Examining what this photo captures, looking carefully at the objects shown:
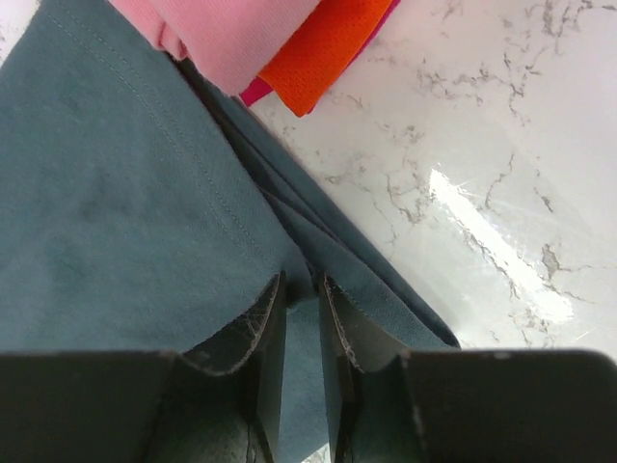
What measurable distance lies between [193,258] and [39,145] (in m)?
0.083

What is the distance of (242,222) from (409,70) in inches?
3.29

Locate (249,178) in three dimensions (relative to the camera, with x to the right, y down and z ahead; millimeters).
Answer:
(-22, -20, 145)

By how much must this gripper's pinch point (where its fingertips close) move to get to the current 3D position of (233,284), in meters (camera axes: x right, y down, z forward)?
(-0.029, 0.001, 0.012)

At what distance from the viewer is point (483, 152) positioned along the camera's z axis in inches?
5.34

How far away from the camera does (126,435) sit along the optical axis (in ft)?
0.098

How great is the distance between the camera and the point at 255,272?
15.5 cm

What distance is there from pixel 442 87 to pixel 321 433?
0.506 ft

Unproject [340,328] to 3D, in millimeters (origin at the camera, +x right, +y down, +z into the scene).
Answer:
(8, 23, 92)

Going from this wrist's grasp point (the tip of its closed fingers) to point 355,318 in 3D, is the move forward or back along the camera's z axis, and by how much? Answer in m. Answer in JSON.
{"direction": "back", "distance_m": 0.051}

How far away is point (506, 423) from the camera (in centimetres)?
3.0

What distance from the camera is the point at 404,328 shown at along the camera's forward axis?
0.150 m

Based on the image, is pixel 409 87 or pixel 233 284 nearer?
pixel 409 87

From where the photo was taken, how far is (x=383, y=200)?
14.6cm

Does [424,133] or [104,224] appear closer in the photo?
[424,133]

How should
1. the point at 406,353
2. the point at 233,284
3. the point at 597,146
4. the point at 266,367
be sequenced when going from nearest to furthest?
the point at 406,353, the point at 266,367, the point at 597,146, the point at 233,284

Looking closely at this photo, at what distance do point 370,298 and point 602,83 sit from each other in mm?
108

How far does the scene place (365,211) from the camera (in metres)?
0.149

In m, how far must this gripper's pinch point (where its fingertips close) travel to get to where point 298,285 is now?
0.004

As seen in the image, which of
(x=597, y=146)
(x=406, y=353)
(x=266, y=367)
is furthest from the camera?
(x=597, y=146)

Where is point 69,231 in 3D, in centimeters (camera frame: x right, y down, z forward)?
(-10.4, 0.0, 16.5)

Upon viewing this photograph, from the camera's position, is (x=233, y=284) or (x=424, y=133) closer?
(x=424, y=133)

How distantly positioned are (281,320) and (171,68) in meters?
0.102

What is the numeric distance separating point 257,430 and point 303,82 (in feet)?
0.275

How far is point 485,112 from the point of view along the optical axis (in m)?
0.133

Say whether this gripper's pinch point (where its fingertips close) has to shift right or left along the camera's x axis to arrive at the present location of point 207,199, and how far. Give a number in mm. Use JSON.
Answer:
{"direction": "left", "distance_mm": 38}

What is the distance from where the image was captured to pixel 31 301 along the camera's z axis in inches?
6.92
